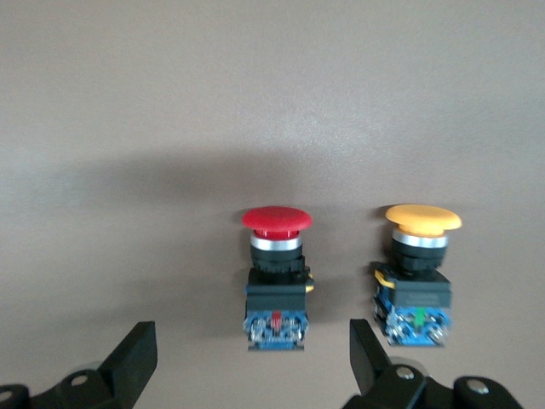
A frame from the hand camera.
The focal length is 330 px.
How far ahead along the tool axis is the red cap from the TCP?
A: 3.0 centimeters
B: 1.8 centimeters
B: 1.8 centimeters
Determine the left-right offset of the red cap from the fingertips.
0.9 centimeters right
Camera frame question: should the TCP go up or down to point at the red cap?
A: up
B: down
A: up
